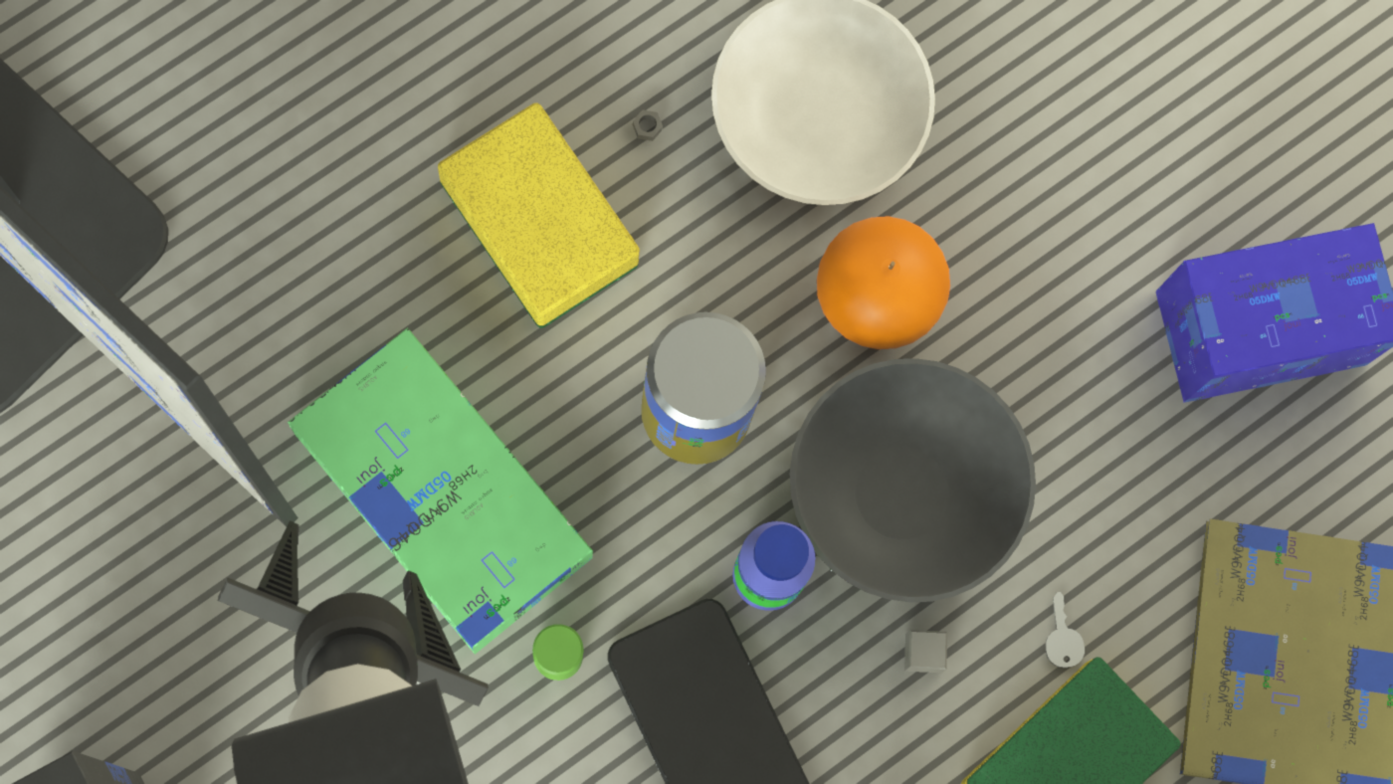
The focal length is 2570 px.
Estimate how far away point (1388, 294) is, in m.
1.49
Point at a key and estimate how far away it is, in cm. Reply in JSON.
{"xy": [1063, 639], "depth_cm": 151.4}
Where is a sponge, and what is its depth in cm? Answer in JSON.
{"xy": [538, 215], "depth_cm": 151.7}
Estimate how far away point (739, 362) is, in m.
1.42
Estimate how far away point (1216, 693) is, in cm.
150.5
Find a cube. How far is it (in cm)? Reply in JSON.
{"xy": [925, 651], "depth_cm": 149.0}
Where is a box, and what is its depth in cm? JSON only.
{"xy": [1278, 311], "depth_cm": 148.4}
